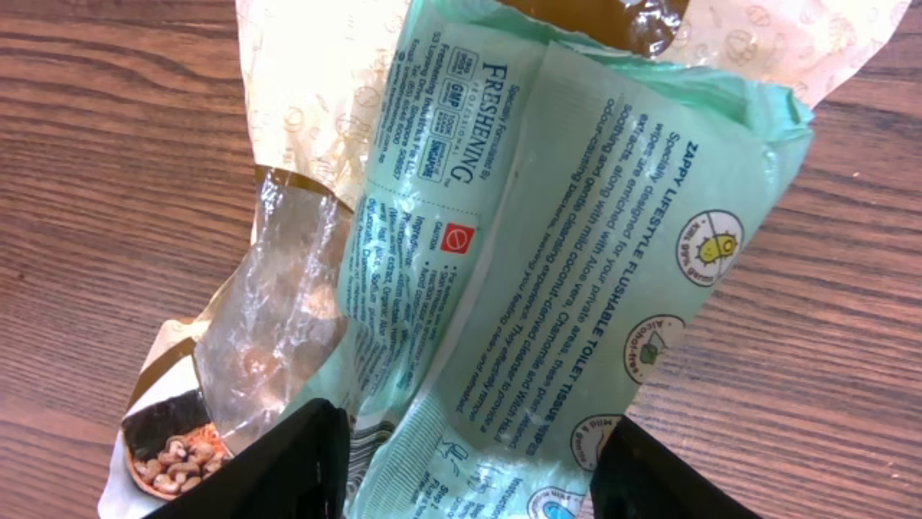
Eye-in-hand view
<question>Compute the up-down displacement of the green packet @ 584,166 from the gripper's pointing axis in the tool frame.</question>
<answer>5.3 centimeters up</answer>
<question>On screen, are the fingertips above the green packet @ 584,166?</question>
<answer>no</answer>
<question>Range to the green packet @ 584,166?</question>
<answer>7.3 centimeters</answer>
